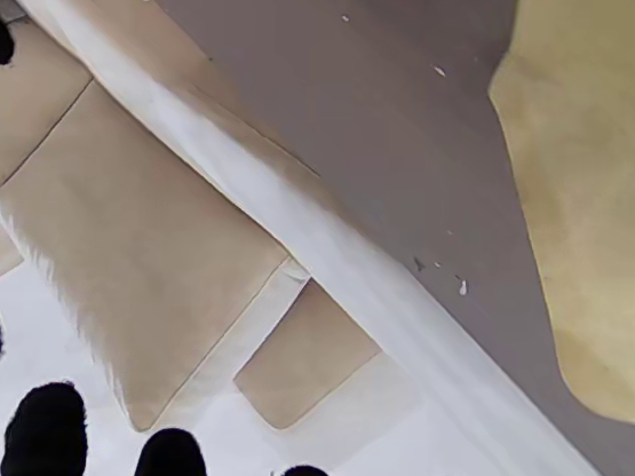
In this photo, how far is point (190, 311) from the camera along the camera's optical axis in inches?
23.06

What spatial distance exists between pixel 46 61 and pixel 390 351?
1.946 feet

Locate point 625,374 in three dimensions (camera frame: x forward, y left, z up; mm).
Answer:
(224, -96, -44)

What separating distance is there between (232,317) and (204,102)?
0.28 m

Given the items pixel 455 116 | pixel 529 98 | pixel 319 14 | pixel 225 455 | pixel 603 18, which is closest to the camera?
pixel 603 18

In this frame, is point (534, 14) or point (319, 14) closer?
point (534, 14)

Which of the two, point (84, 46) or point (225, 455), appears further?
point (84, 46)

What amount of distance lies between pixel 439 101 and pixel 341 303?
30.2cm

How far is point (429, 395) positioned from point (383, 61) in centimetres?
30.5

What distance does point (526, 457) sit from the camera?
50.8cm

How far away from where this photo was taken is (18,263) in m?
0.65

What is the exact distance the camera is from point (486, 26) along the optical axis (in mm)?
235

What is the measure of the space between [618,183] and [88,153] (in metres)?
0.63

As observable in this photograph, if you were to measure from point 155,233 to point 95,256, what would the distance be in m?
0.07

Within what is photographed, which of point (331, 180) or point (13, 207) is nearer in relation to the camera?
point (331, 180)

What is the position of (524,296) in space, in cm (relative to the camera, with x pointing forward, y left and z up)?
(37.7, -11.0, -3.3)

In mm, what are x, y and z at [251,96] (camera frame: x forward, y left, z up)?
(635, 69, 143)

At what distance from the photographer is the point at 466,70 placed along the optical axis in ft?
0.87

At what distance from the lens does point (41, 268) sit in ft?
2.10

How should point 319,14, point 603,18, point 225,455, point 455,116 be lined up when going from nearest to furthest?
point 603,18 → point 455,116 → point 319,14 → point 225,455

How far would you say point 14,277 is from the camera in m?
0.64

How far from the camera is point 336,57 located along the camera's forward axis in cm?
36.7

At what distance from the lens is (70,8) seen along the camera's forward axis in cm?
78.6
